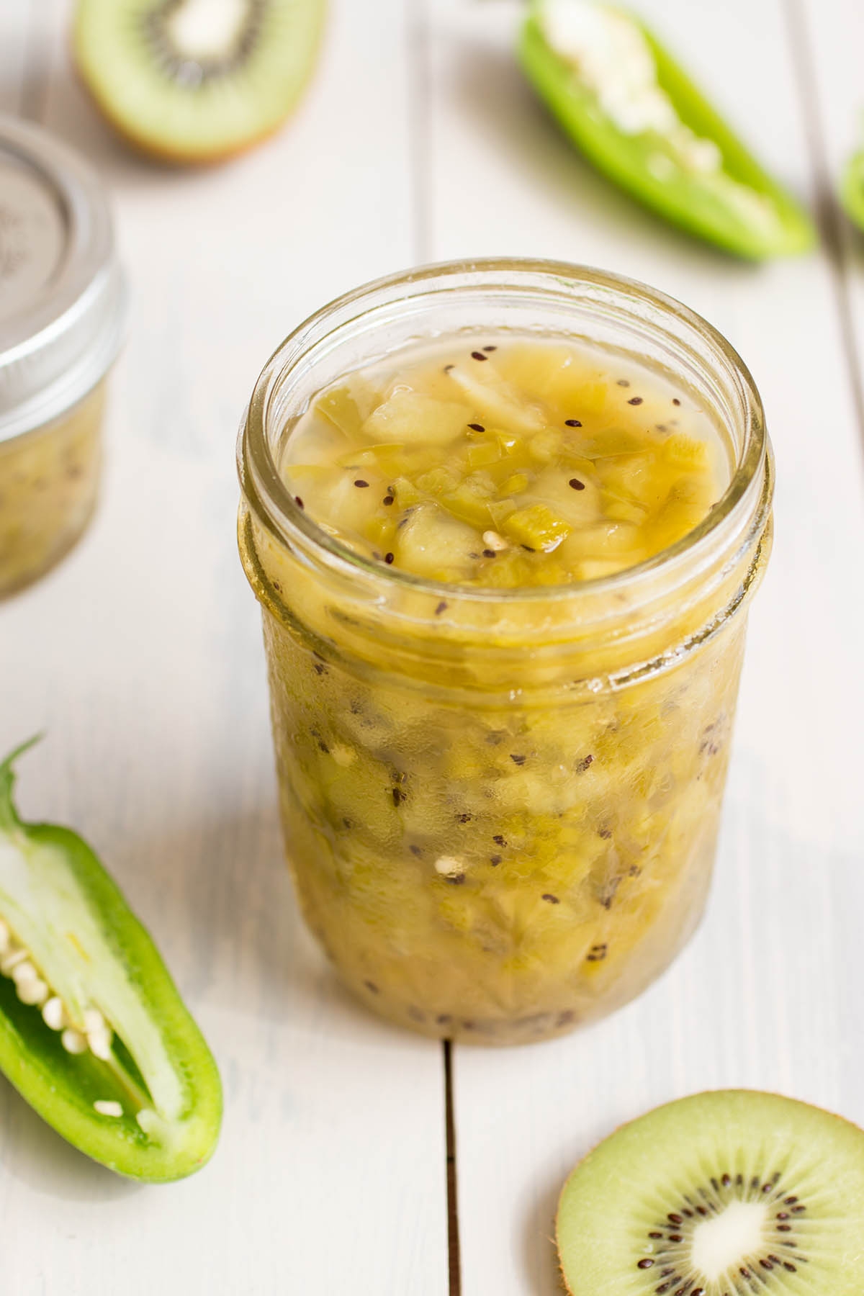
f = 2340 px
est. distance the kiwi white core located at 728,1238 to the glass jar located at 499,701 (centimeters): 9
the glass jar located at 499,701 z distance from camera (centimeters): 31
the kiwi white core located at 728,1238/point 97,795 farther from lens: point 97,795
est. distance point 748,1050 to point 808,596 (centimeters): 11
